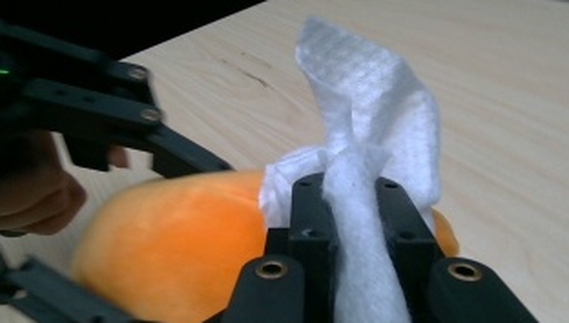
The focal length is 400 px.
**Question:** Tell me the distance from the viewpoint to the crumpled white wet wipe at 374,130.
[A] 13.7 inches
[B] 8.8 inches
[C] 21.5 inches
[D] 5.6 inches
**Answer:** D

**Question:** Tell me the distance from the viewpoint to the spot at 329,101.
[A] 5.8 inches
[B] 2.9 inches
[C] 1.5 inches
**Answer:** A

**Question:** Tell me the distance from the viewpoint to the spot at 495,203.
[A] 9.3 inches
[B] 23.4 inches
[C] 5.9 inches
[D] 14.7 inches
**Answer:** A

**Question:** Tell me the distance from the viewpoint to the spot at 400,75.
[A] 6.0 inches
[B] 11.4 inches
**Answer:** A

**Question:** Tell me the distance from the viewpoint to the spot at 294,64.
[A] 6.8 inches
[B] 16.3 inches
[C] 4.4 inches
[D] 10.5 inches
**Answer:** B

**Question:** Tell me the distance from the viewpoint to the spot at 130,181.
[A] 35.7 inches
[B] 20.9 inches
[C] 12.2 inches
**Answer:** C

